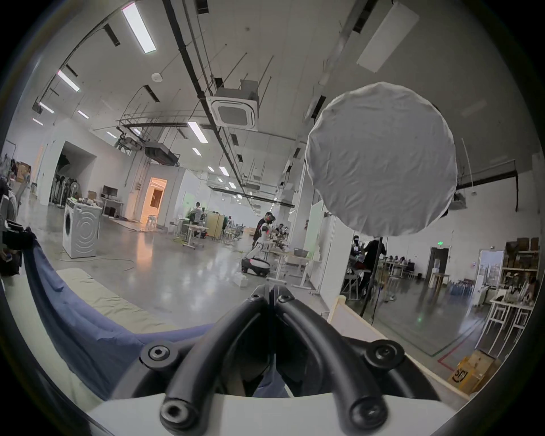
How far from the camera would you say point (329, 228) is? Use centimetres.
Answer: 344.1 cm
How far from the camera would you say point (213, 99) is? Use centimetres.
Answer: 238.7 cm
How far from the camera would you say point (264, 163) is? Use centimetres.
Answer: 787.2 cm
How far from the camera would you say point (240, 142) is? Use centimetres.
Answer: 718.9 cm
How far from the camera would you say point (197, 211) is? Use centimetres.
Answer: 604.4 cm
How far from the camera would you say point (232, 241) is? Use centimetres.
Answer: 669.3 cm
